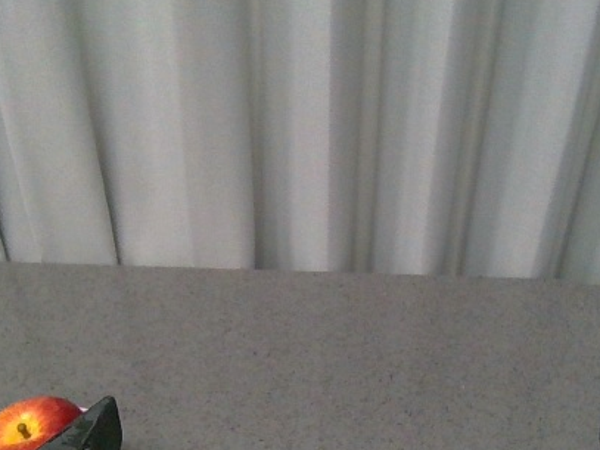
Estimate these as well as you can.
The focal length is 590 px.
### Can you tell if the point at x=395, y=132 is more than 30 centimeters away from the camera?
yes

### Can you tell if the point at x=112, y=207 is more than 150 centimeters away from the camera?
no

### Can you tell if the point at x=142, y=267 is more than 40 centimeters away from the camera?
yes

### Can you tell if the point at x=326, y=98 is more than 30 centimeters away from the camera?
yes

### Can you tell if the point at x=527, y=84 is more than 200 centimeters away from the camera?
no

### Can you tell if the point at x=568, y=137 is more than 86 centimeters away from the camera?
no

